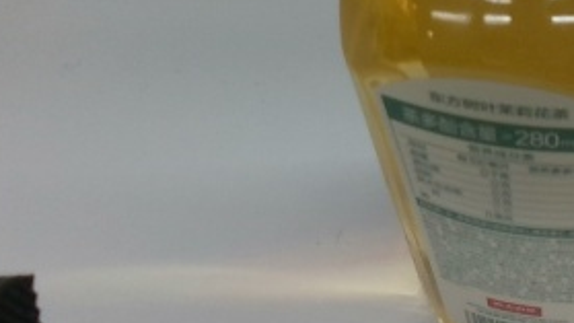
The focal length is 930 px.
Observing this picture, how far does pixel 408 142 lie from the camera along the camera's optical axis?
15.8 cm

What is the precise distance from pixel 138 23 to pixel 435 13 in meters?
0.213

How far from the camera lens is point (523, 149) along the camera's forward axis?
144 millimetres

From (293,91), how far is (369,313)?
0.265ft

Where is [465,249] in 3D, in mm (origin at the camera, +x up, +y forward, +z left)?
(-18, 185, -36)

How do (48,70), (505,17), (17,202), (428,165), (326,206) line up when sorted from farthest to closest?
(48,70) > (17,202) > (326,206) > (428,165) > (505,17)

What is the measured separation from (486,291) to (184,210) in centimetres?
11.5

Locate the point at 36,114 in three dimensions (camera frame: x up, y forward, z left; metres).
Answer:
(0.016, 0.321, 0.083)

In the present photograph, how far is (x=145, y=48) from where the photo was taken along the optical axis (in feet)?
1.067

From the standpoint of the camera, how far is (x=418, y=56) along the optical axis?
0.446 ft

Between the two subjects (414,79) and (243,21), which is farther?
(243,21)

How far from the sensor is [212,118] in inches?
11.95

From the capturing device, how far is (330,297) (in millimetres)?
263

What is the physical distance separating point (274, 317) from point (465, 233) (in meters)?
0.098

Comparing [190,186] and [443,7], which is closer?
[443,7]

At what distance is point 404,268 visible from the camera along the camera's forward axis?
0.858ft

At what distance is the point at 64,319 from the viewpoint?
279mm

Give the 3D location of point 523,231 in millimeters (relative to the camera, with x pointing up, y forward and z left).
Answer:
(-13, 169, -43)

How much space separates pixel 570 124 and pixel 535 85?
0.034 ft

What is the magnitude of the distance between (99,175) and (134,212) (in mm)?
19

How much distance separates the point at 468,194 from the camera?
0.538 ft

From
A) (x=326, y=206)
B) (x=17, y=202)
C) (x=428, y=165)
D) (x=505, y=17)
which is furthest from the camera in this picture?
(x=17, y=202)

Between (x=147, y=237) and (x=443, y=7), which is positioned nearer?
(x=443, y=7)
